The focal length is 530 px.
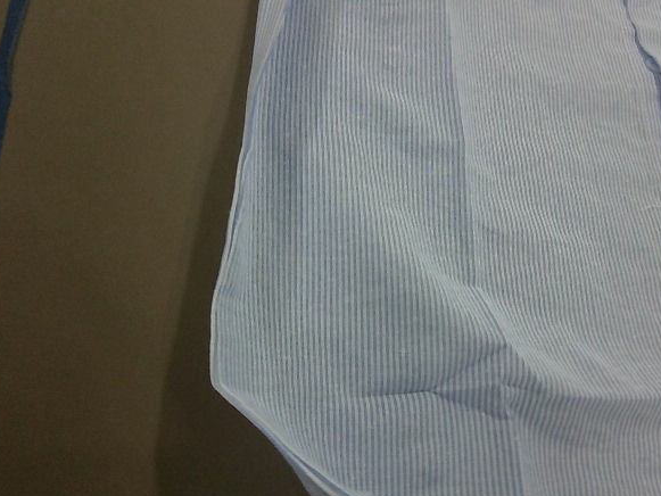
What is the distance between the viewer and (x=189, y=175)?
23.5cm

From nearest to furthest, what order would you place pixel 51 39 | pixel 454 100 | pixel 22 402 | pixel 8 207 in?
pixel 22 402 → pixel 8 207 → pixel 51 39 → pixel 454 100

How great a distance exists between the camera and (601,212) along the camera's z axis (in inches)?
10.97

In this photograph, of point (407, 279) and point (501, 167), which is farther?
point (501, 167)

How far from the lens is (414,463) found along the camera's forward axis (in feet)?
0.69

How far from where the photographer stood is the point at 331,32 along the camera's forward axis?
278mm

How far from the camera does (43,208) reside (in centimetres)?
21.7

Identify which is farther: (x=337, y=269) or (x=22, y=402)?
(x=337, y=269)

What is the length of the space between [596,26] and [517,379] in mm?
234

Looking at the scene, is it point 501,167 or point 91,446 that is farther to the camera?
point 501,167

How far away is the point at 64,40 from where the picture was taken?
0.806ft

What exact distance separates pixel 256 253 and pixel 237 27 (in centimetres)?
12.2

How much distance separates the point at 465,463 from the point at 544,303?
8.6cm

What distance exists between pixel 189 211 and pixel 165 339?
0.185ft

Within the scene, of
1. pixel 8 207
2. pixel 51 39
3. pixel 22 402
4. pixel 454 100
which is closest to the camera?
pixel 22 402

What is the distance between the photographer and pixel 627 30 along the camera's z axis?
331 millimetres

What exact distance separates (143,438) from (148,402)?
13 mm

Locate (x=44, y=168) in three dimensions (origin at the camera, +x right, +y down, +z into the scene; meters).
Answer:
(-0.120, -0.033, 0.223)

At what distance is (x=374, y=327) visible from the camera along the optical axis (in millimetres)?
225

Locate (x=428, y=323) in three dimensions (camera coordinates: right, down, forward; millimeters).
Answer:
(41, 32, 223)

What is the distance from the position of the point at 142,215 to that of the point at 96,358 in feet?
0.20

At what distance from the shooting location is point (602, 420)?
0.23 metres

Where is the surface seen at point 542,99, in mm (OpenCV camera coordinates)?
(118, -83, 296)
